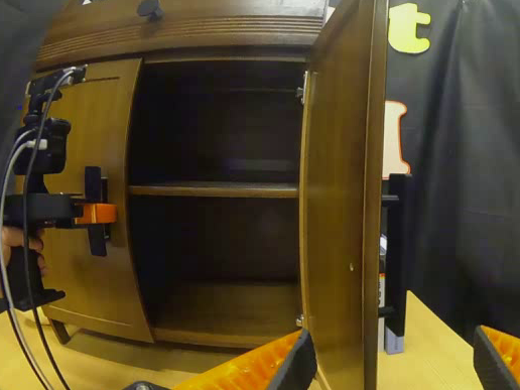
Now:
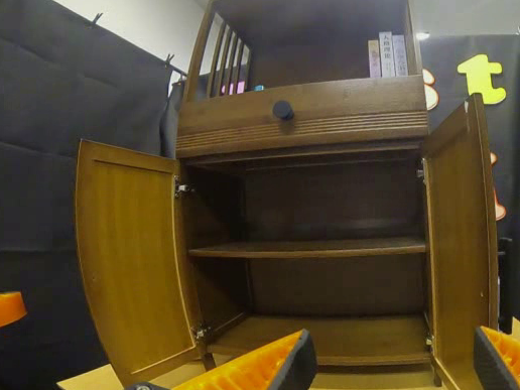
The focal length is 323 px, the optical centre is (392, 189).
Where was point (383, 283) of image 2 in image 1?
[255, 244]
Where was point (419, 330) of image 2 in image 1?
[290, 303]
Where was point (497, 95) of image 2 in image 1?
[419, 45]
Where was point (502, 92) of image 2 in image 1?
[425, 43]
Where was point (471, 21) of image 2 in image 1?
out of view
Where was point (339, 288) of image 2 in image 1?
[204, 247]
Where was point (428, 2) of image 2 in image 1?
out of view
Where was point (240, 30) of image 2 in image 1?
out of view
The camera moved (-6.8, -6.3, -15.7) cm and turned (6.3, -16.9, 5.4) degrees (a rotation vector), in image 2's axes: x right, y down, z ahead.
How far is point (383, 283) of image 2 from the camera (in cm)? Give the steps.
In image 1: (255, 244)
Lens distortion: too large to triangulate
Depth: about 97.3 cm
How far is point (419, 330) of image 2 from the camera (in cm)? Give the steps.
In image 1: (290, 303)
Lens distortion: too large to triangulate
Depth: about 80.4 cm
